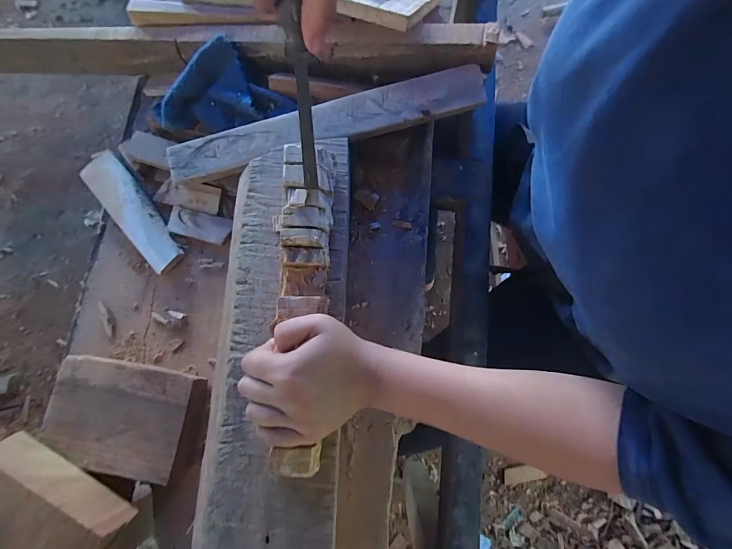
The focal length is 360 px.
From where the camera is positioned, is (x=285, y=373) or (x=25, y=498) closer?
(x=285, y=373)

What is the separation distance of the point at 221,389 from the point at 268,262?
0.428 ft

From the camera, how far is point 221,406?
34.2 cm

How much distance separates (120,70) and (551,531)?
143.8 cm

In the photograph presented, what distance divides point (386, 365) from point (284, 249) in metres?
0.14

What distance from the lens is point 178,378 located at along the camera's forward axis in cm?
39.3

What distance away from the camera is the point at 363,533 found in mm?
381

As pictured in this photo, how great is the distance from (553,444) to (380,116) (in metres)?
0.36

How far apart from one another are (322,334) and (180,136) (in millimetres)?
363

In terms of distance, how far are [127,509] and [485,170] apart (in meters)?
0.56

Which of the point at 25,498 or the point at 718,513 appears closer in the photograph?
the point at 718,513

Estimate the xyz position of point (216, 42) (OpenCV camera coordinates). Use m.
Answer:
(-0.182, -0.284, 0.442)

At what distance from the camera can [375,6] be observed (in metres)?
0.39

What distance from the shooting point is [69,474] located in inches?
14.38

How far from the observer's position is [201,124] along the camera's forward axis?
471 millimetres

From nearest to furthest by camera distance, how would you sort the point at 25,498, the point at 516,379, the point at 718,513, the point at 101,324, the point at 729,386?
1. the point at 729,386
2. the point at 718,513
3. the point at 516,379
4. the point at 25,498
5. the point at 101,324

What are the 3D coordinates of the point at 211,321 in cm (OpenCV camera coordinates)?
(-19.0, 5.8, 44.2)

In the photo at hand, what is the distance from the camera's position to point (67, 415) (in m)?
0.39

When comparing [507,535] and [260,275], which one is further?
[507,535]

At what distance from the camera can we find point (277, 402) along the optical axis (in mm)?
277

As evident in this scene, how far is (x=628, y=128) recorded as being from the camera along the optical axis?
7.12 inches

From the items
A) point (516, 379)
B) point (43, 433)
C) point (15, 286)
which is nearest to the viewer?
point (516, 379)

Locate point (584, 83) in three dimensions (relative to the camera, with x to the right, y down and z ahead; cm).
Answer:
(11.4, -10.0, 18.9)
